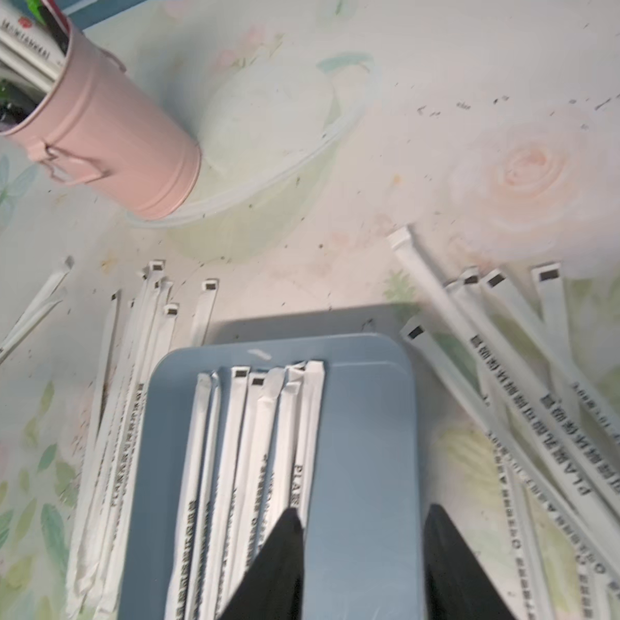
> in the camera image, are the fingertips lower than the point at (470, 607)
no
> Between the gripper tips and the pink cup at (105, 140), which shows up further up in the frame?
the pink cup at (105, 140)
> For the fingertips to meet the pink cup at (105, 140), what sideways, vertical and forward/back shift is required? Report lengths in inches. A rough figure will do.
left by 8 inches, then up by 3 inches, then forward by 9 inches
